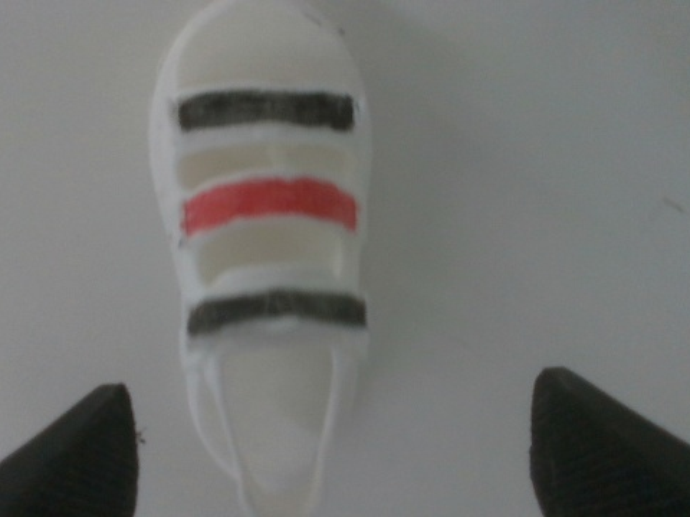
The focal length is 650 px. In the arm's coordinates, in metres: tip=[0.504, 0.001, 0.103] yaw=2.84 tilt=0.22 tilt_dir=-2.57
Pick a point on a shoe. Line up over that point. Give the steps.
Shoe: pixel (259, 119)
Going straight down, the gripper lands at: (318, 349)
Gap right in the image ≈ -0.010 m
Gap up in the image ≈ 0.053 m
Image right, in the arm's axes = (cos(yaw), sin(yaw)) = (cos(2.84), sin(2.84)) = (-0.955, 0.297)
Image up, in the arm's axes = (-sin(yaw), cos(yaw)) = (-0.297, -0.955)
Move = gap right × image right + gap up × image up = -0.010 × (-0.955, 0.297) + 0.053 × (-0.297, -0.955) = (-0.006, -0.054) m
New position = tip + move = (0.504, 0.001) + (-0.006, -0.054) = (0.498, -0.053) m
Length of the move = √((-0.006)² + (-0.054)²) = 0.054 m
Already lined up (within 0.02 m)? 0.054 ≥ 0.02, so no
